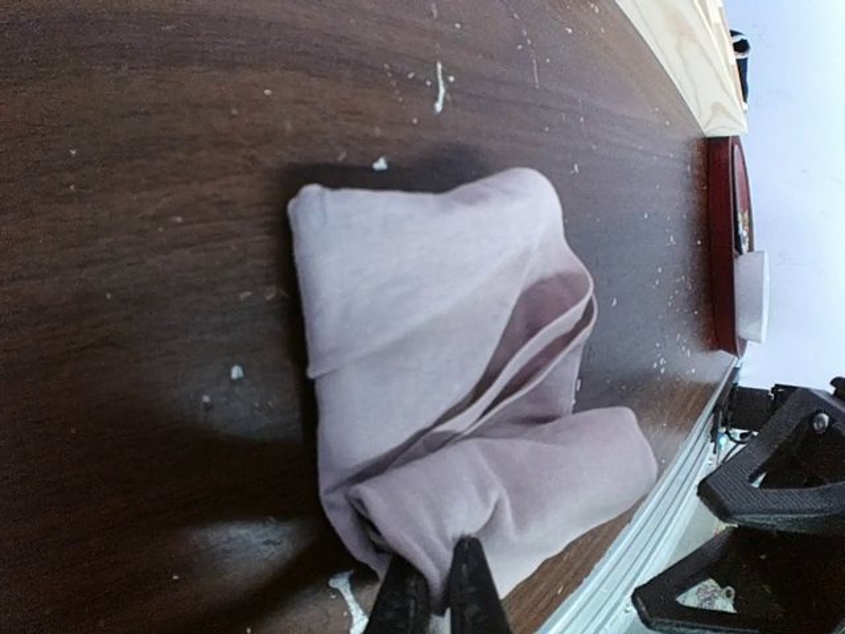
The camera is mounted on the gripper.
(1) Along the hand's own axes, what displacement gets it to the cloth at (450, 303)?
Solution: Right: 2 millimetres; up: 48 millimetres; forward: 36 millimetres.
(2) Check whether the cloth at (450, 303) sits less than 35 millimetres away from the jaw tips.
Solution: No.
